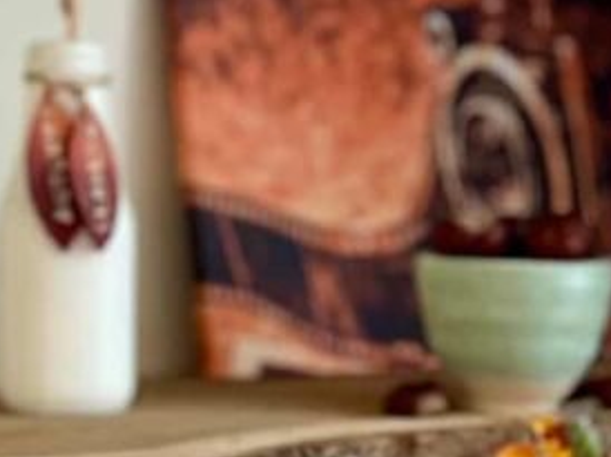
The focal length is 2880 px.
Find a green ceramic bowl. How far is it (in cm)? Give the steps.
Position in the image: (513, 326)
Edges: (422, 324), (605, 328)
Size in pixels = sqrt((605 - 422)^2 + (328 - 324)^2) = 183 px
Physical size ≈ 7.5 cm
Distance = focal length * physical size / size in pixels = 2880 * 7.5 / 183 = 118.0 cm
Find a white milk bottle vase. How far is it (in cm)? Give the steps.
Position in the image: (63, 246)
Edges: (63, 411), (70, 41)
Size in pixels = sqrt((70 - 63)^2 + (411 - 41)^2) = 370 px
Physical size ≈ 15.2 cm
Distance = focal length * physical size / size in pixels = 2880 * 15.2 / 370 = 118.3 cm
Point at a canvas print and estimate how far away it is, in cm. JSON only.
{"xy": [400, 110], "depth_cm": 135.5}
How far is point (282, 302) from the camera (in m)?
1.292
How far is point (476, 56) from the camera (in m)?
1.380
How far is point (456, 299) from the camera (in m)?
1.194
